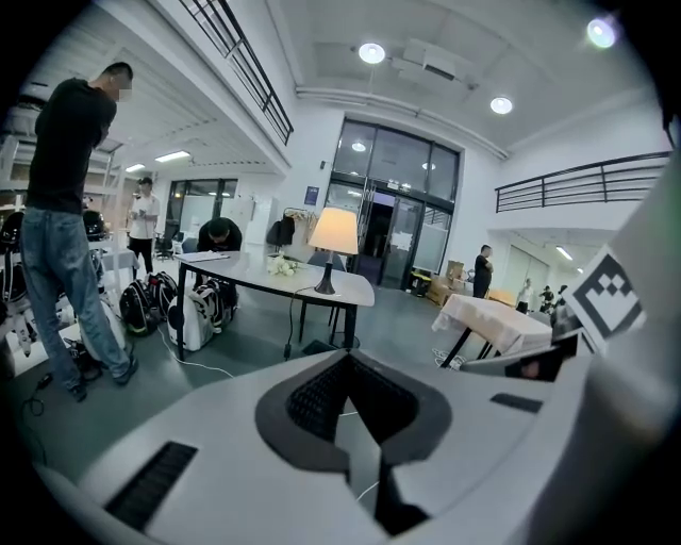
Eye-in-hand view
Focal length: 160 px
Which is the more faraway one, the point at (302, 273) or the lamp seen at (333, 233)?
point at (302, 273)
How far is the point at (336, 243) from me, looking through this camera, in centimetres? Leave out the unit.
63
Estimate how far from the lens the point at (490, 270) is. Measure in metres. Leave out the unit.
2.50
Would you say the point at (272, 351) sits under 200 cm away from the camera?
Yes.
